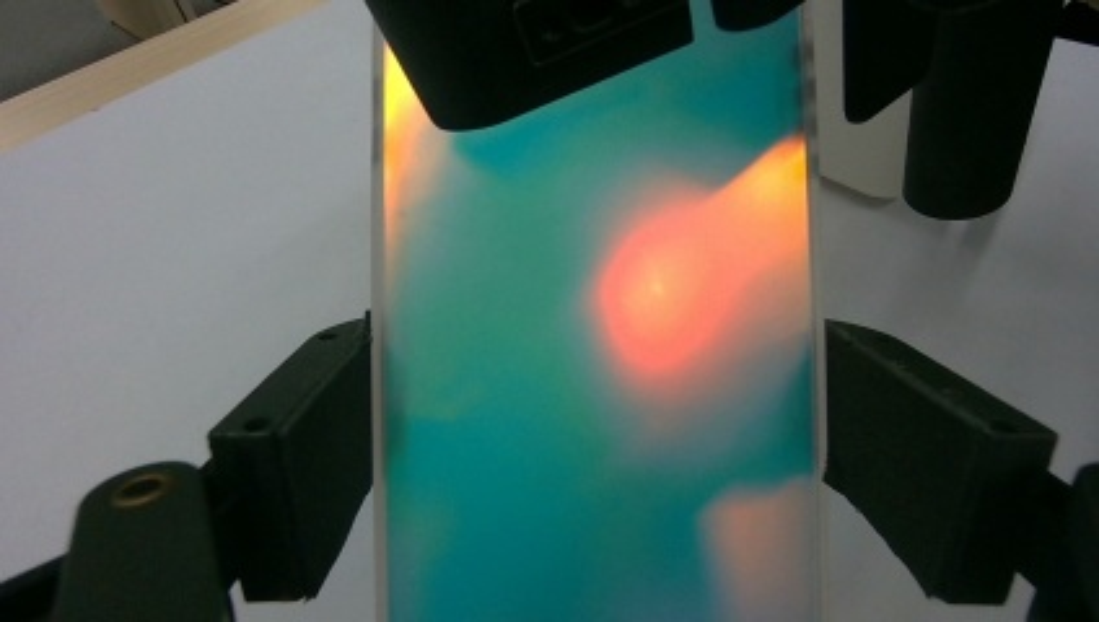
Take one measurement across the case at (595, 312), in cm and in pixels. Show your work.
Physical span ≈ 6.2 cm
Opposite edges: (379, 314), (815, 310)
Span in the image = √((815 − 379)² + (314 − 310)²) = 436 px
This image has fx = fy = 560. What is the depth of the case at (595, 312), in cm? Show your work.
Depth = focal length × physical span ÷ span in the image = 560 × 6.2 ÷ 436 = 8.0 cm
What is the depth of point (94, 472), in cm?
18.8
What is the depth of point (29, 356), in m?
0.215
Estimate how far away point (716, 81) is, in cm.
8.1
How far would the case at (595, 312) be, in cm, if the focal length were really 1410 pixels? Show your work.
Depth = focal length × physical span ÷ span in the image = 1410 × 6.2 ÷ 436 = 20.1 cm
